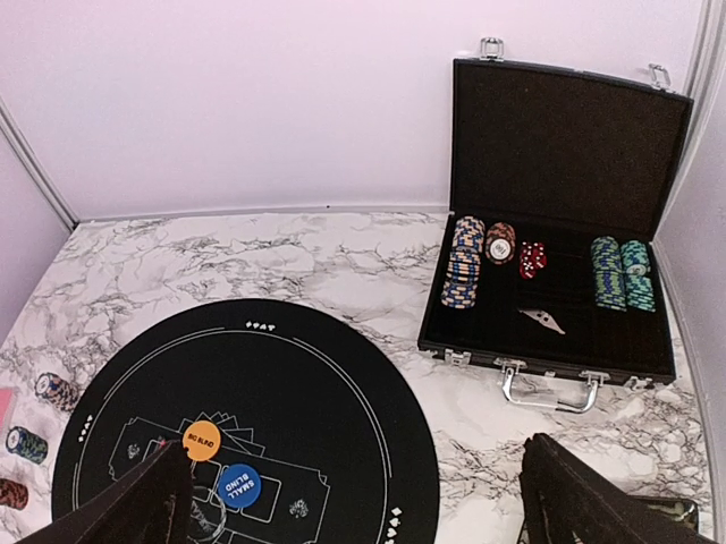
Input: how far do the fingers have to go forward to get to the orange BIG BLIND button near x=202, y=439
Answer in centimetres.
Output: It's 20.4 cm.
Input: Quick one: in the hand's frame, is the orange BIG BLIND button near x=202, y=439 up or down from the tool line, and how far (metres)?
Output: Go 0.252 m down.
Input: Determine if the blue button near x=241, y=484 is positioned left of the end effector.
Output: Yes.
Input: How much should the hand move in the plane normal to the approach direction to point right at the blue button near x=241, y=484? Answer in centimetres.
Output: You'd move 11.6 cm to the left and 26.5 cm down.
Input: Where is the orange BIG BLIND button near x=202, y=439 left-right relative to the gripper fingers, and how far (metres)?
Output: Close to 0.168 m to the left.
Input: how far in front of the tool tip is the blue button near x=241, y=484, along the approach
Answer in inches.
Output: Roughly 6.2 in ahead of the tips.
